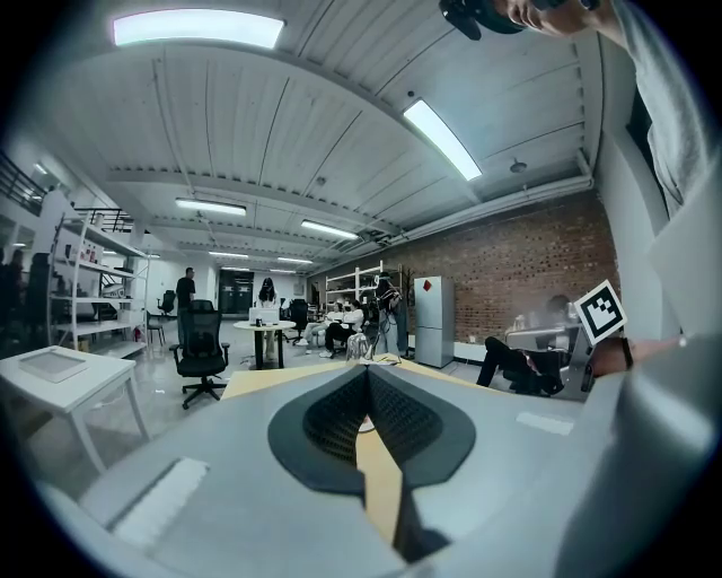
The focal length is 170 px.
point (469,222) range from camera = 2.63 m
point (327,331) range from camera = 3.11 m
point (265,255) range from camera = 4.86 m
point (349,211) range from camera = 3.03 m
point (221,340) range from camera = 3.32 m
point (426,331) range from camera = 2.62 m
